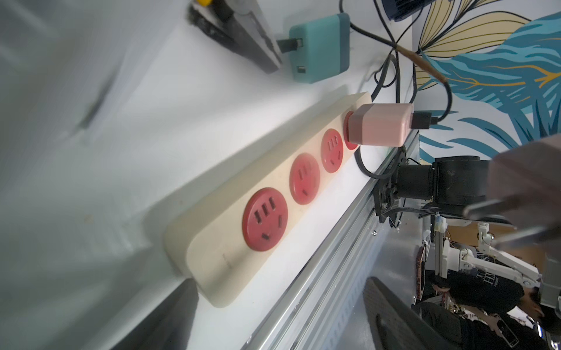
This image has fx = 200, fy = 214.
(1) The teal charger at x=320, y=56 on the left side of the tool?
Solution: No.
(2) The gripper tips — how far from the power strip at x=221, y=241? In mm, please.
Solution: 36 millimetres from the fingertips.
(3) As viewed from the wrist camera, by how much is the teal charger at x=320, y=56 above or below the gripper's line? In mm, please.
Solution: Roughly 96 millimetres up.
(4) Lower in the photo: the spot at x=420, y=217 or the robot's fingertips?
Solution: The robot's fingertips are lower in the photo.
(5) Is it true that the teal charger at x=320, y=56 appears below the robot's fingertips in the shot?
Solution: No.
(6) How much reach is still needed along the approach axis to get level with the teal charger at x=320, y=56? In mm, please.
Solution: Around 116 millimetres forward.
